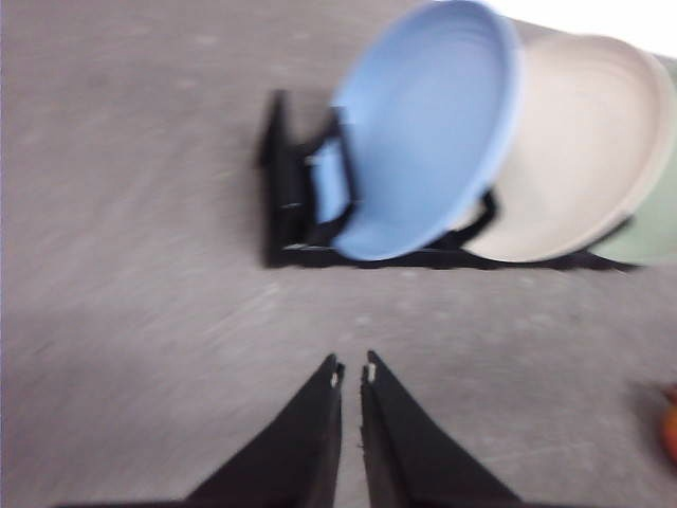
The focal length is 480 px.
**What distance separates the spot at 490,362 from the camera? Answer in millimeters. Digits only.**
403

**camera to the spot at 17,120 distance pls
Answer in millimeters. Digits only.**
392

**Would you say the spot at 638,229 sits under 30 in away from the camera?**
yes

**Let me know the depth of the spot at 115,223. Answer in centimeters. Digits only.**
36.7

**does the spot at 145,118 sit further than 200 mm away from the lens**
yes

